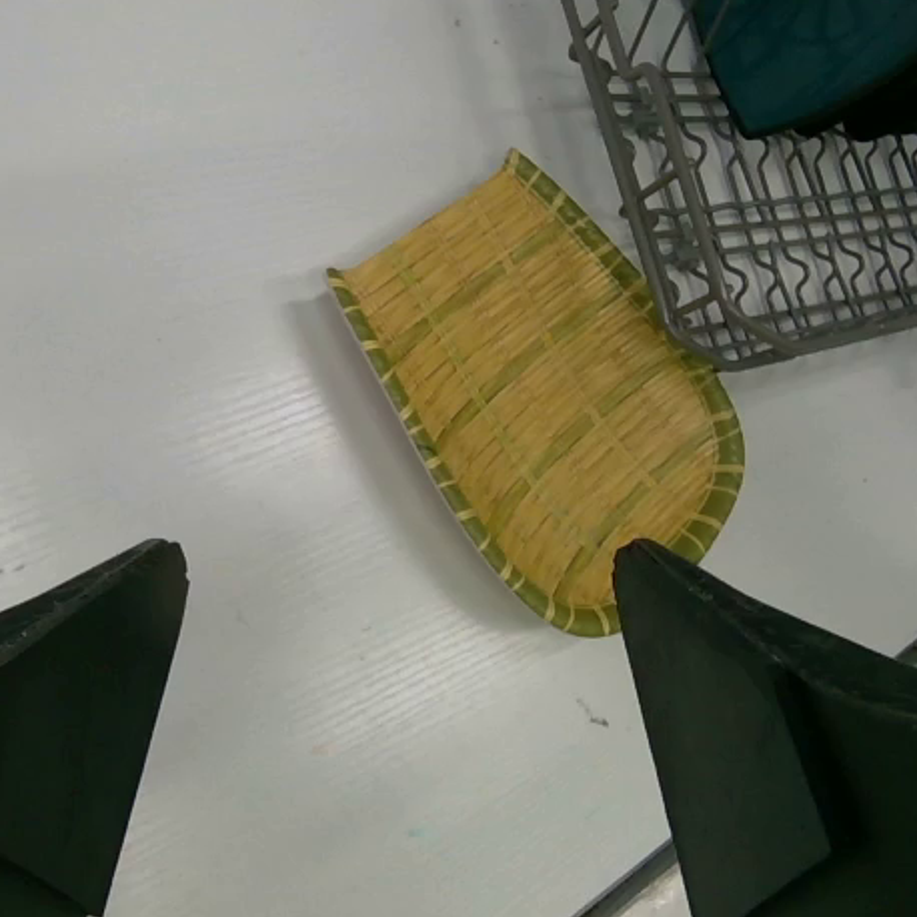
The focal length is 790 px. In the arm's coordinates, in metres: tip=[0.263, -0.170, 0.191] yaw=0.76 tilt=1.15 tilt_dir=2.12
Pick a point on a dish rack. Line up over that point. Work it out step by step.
Dish rack: at (787, 247)
Going straight down, the gripper lands at: (222, 595)
Error right in the image ≈ 0.335 m
Error up in the image ≈ 0.220 m
Image right, in the arm's axes = (cos(yaw), sin(yaw)) = (cos(0.76), sin(0.76)) = (0.725, 0.689)
Image up, in the arm's axes = (-sin(yaw), cos(yaw)) = (-0.689, 0.725)
Move = error right × image right + error up × image up = 0.335 × (0.725, 0.689) + 0.220 × (-0.689, 0.725) = (0.091, 0.390) m
Target = tip + move = (0.263, -0.170) + (0.091, 0.390) = (0.354, 0.220) m
Distance to move = √(0.091² + 0.390²) = 0.400 m
Lined up to begin with (within 0.02 m)? 0.400 ≥ 0.02, so no
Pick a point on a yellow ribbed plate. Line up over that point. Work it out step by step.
Yellow ribbed plate: at (573, 437)
Going straight down, the gripper lands at: (222, 595)
Error right in the image ≈ 0.167 m
Error up in the image ≈ 0.080 m
Image right, in the arm's axes = (cos(yaw), sin(yaw)) = (cos(0.76), sin(0.76)) = (0.725, 0.689)
Image up, in the arm's axes = (-sin(yaw), cos(yaw)) = (-0.689, 0.725)
Move = error right × image right + error up × image up = 0.167 × (0.725, 0.689) + 0.080 × (-0.689, 0.725) = (0.066, 0.173) m
Target = tip + move = (0.263, -0.170) + (0.066, 0.173) = (0.329, 0.003) m
Distance to move = √(0.066² + 0.173²) = 0.185 m
Lined up to begin with (within 0.02 m)? 0.185 ≥ 0.02, so no
